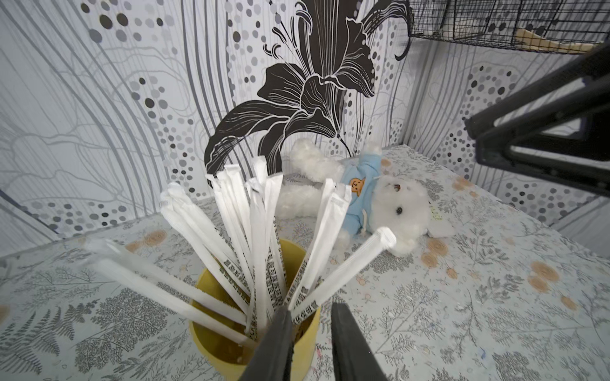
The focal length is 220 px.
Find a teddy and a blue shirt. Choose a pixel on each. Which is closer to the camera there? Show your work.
Teddy: pixel (388, 203), depth ≈ 37.7 cm
Blue shirt: pixel (361, 175), depth ≈ 42.8 cm
Comparison: 37.7 < 42.8
Answer: teddy
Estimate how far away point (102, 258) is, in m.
0.124
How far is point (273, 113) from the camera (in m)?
0.528
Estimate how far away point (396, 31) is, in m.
0.569
